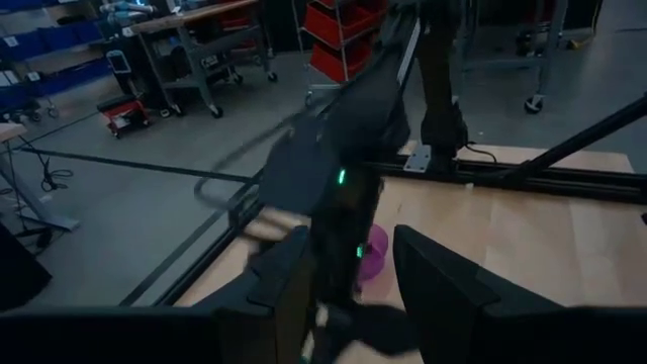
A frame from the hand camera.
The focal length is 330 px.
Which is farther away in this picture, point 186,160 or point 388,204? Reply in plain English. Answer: Of point 186,160 and point 388,204, the camera is farther from point 186,160.
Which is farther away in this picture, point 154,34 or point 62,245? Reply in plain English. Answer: Of point 154,34 and point 62,245, the camera is farther from point 154,34.
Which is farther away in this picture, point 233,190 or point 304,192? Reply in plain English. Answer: Of point 233,190 and point 304,192, the camera is farther from point 233,190.
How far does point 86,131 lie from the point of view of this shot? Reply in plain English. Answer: The z-distance from the camera to point 86,131 is 392 cm.
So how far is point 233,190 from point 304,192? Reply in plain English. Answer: The estimated distance from point 304,192 to point 233,190 is 215 cm.
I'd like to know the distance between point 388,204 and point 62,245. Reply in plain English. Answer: The Euclidean distance from point 388,204 to point 62,245 measures 231 cm.
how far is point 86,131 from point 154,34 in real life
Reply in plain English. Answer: A string stretched from point 154,34 to point 86,131 would measure 149 cm.
